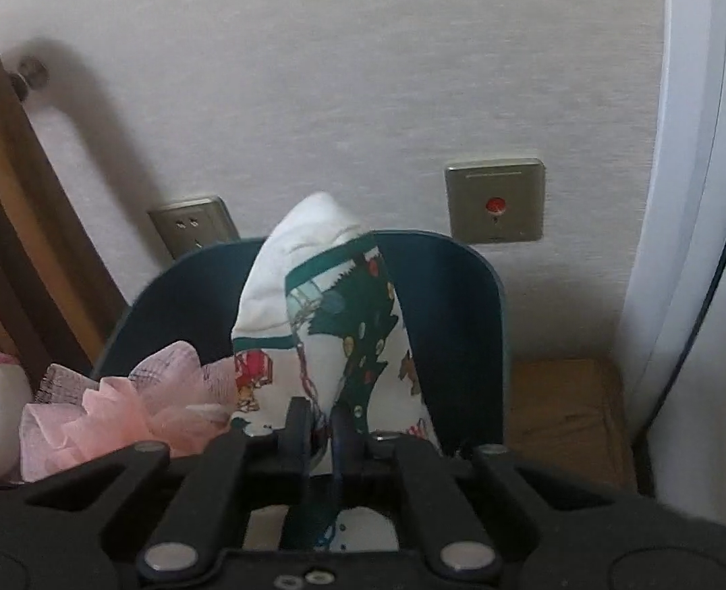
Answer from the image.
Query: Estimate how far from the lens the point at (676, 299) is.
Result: Its depth is about 394 millimeters.
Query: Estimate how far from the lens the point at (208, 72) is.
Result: Its depth is about 351 millimeters.
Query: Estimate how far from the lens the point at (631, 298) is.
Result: Its depth is about 453 millimeters.
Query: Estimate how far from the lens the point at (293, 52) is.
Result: Its depth is about 338 millimeters.
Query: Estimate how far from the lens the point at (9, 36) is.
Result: Its depth is about 310 millimeters.
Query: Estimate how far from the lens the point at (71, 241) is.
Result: Its depth is about 369 millimeters.
